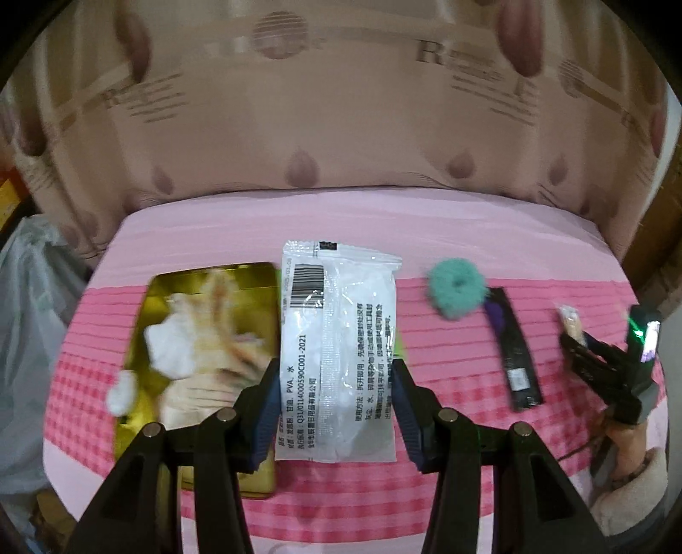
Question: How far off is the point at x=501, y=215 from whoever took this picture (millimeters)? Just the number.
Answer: 406

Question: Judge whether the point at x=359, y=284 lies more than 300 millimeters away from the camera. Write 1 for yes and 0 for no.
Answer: 0

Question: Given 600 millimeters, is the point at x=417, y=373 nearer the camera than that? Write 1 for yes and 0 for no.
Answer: 1

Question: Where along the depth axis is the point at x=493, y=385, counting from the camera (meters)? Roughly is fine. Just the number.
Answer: 0.24

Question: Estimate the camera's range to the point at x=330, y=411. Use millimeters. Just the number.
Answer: 105

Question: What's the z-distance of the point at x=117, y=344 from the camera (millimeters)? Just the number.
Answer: 268

